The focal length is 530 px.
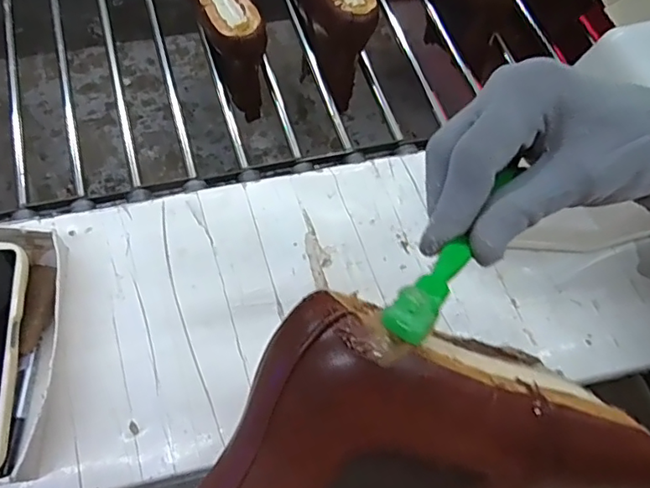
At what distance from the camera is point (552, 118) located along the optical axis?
240mm

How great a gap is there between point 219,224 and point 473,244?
0.984 feet

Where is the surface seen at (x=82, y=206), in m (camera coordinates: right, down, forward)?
(-0.246, -0.037, 0.505)

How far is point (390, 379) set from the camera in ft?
0.657

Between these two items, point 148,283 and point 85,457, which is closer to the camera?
point 85,457

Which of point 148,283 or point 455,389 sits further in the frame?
point 148,283

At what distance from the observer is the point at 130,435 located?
1.392 ft

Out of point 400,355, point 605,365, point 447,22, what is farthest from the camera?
point 447,22

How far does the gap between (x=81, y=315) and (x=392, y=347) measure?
34.3 cm

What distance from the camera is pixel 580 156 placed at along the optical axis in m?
0.243

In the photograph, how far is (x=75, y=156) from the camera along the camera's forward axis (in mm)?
533

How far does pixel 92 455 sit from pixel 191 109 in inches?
19.89

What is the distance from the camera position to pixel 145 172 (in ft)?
2.333

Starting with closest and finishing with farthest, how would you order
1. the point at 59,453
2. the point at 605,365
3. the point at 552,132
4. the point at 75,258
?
the point at 552,132 → the point at 59,453 → the point at 75,258 → the point at 605,365

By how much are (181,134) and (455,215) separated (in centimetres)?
39.6

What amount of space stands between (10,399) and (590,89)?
0.419m

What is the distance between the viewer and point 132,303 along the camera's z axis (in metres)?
0.459

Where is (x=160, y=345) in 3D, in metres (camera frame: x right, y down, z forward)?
(-0.143, 0.086, 0.453)

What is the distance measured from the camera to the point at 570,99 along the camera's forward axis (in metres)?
0.240

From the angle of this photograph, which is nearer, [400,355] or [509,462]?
[400,355]

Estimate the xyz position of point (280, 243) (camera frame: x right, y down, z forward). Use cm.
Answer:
(-4.5, -0.2, 50.3)

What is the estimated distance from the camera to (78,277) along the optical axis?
1.492ft

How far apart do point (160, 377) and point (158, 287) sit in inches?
3.02
